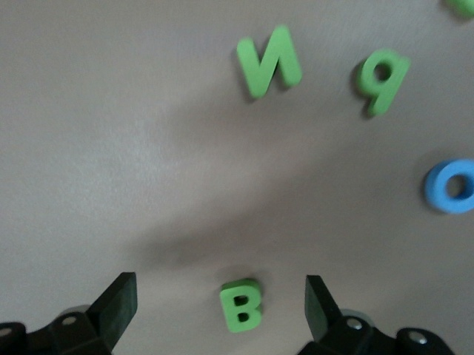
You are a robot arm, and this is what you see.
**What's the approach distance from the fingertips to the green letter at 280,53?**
5mm

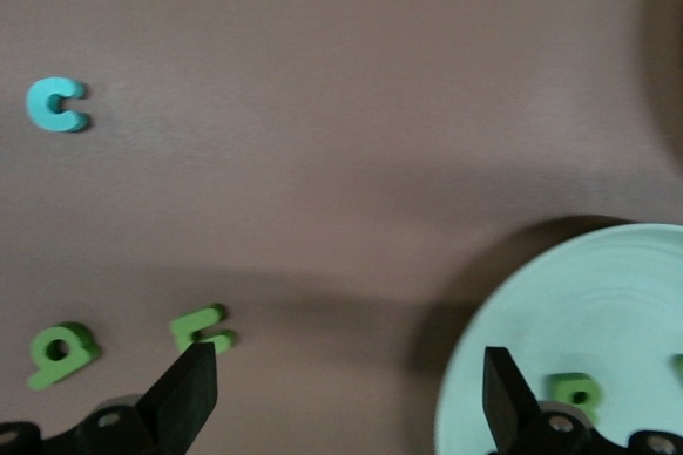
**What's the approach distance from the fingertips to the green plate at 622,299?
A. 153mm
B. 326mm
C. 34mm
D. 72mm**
D.

